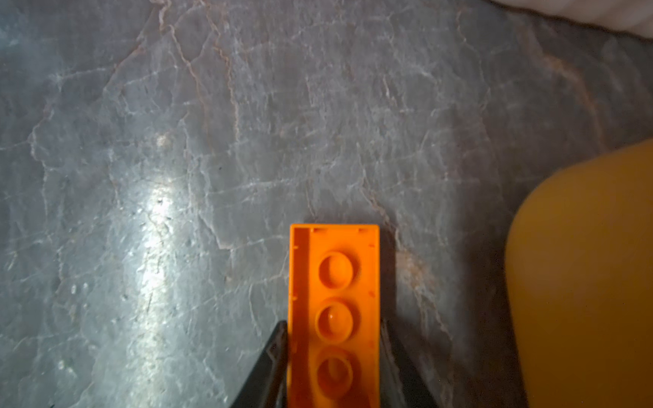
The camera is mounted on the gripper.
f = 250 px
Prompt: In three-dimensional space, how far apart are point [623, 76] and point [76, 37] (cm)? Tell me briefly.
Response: The 3D distance between point [623, 76] and point [76, 37] comes to 24.7 cm.

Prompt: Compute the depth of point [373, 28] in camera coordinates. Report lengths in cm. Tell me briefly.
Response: In this image, the depth of point [373, 28] is roughly 11.3 cm.

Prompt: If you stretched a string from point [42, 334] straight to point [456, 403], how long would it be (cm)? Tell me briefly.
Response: A string stretched from point [42, 334] to point [456, 403] would measure 15.9 cm.

